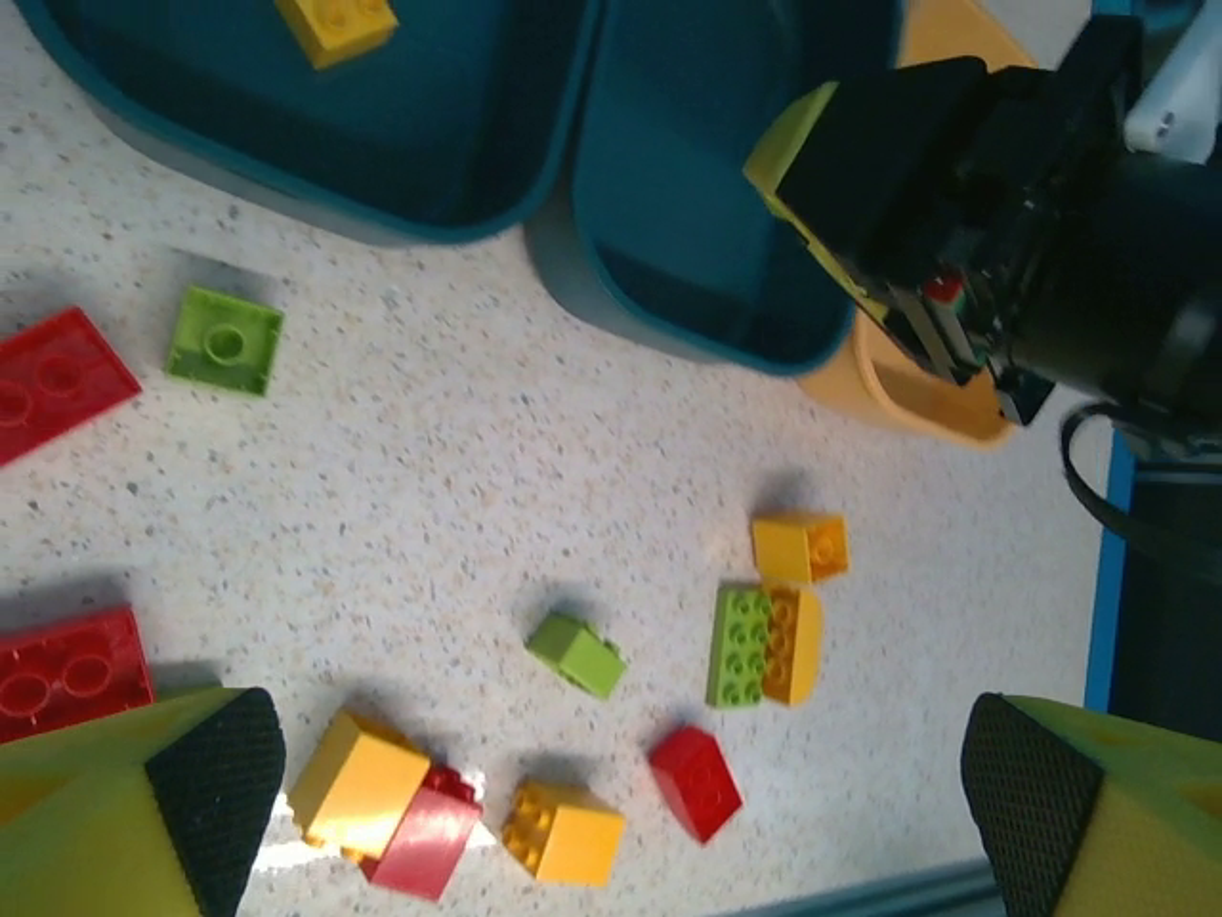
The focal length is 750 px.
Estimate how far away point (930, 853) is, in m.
0.52
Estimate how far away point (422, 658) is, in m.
0.31
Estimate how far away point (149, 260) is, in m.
0.26
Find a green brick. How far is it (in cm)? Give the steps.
Location: (226, 335)
Opposite edges: (214, 384), (236, 299)
Apparent span = √((236 − 214)² + (384 − 299)²) = 88 px
Real span ≈ 3.0 cm
Distance = focal length × real span / apparent span = 750 × 3.0 / 88 = 25.6 cm
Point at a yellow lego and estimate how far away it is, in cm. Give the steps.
Location: (562, 831)
Opposite edges: (508, 818), (616, 851)
Apparent span = √((616 − 508)² + (851 − 818)²) = 113 px
Real span ≈ 5.0 cm
Distance = focal length × real span / apparent span = 750 × 5.0 / 113 = 33.2 cm
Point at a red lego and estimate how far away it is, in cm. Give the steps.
Location: (62, 373)
Opposite edges: (21, 334), (71, 426)
Apparent span = √((71 − 21)² + (426 − 334)²) = 105 px
Real span ≈ 3.0 cm
Distance = focal length × real span / apparent span = 750 × 3.0 / 105 = 21.4 cm
